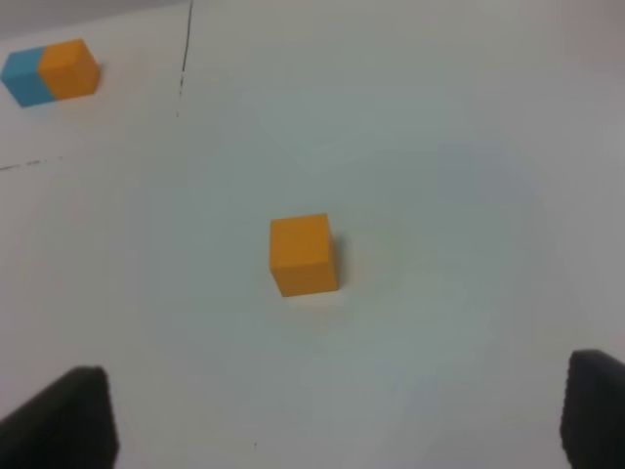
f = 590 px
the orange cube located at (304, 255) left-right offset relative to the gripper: 2 mm left
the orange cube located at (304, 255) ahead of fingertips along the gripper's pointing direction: 202 mm
